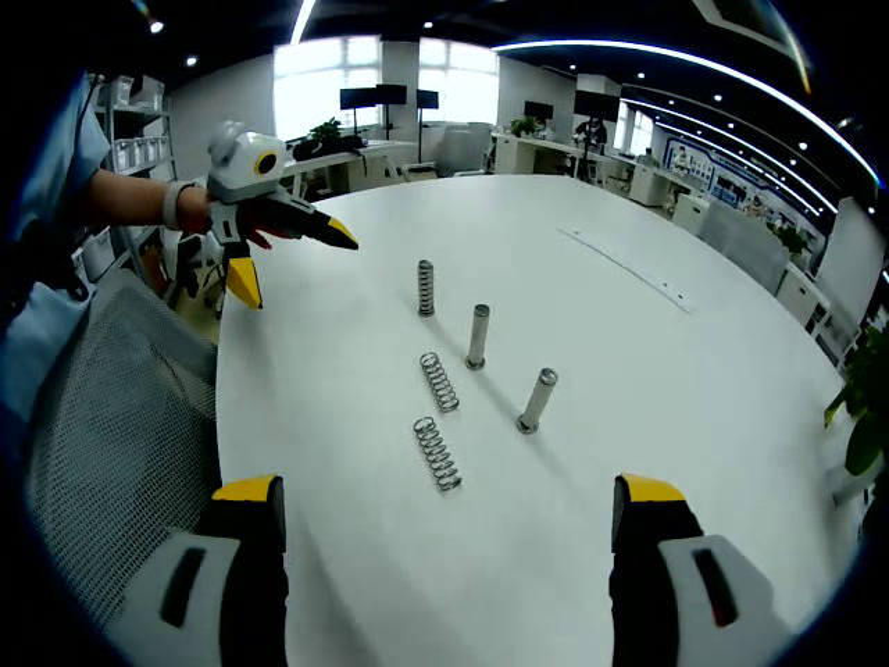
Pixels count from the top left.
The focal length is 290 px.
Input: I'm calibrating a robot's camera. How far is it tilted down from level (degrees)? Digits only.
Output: 42
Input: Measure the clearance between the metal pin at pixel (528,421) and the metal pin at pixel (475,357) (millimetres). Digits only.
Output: 60
